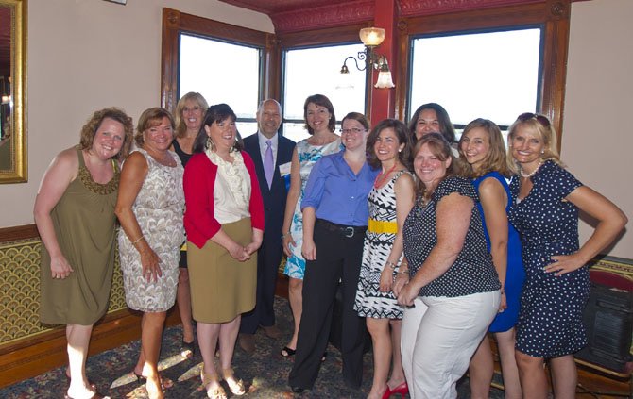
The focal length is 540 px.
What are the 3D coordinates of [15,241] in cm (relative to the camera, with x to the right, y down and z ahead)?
(-187, 26, 335)

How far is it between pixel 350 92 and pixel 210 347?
9.09 feet

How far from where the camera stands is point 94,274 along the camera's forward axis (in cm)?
289

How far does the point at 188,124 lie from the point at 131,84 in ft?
2.35

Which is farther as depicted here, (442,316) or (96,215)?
(96,215)

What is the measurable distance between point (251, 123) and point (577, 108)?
286 cm

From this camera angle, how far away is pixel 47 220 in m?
2.68

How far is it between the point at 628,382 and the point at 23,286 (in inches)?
150

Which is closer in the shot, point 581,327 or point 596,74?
point 581,327

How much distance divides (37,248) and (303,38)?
9.78 ft

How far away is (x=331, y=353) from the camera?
12.7ft

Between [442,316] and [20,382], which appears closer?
[442,316]

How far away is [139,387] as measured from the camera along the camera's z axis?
10.8 ft

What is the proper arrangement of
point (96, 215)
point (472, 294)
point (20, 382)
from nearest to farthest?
point (472, 294)
point (96, 215)
point (20, 382)

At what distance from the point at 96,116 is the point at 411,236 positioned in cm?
173

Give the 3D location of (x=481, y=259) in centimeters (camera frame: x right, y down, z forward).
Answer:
(68, 25, 222)

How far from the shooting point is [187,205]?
291 cm

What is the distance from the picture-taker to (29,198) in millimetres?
3490

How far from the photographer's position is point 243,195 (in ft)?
10.0

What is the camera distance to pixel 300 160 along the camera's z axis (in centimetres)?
368

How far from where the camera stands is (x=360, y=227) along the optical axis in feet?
9.84

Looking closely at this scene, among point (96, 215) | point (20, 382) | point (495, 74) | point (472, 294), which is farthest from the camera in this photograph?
point (495, 74)

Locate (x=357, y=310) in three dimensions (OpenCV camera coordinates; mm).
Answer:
(225, 609, 2945)
